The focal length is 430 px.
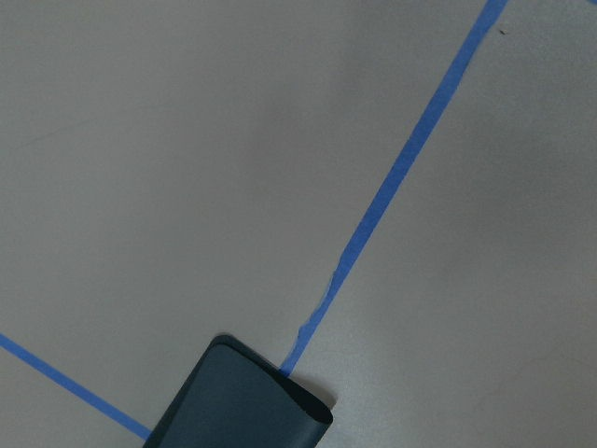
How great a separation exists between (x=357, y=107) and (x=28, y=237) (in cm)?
26.6

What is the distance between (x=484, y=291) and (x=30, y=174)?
0.332 meters

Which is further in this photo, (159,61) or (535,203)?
(159,61)

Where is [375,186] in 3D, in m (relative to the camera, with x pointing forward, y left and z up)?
(0.273, -0.049, 0.023)

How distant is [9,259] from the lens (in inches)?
13.25

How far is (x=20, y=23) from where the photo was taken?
30.6 cm

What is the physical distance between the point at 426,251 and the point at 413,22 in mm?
139

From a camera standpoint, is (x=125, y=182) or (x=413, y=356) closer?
(x=413, y=356)

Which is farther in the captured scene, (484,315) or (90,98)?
(90,98)

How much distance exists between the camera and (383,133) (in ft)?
0.877

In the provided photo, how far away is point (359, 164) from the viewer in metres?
0.273

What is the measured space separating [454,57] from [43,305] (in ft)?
1.129

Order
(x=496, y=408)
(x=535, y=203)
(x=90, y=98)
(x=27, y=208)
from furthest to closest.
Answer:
(x=27, y=208) > (x=90, y=98) > (x=496, y=408) > (x=535, y=203)

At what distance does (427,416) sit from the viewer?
0.288 metres

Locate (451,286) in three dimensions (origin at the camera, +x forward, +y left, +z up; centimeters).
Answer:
(27.3, -9.6, -4.0)

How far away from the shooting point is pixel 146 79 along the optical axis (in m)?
0.293

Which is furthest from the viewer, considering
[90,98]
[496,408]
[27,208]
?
[27,208]

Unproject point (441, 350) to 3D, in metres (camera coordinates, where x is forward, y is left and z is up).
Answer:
(0.280, -0.093, -0.083)

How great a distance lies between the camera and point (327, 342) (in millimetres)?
294

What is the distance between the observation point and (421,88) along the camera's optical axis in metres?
0.259

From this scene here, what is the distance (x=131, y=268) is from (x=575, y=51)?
0.316 metres

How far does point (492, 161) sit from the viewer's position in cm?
25.7

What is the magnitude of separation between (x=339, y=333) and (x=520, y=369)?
11.6cm
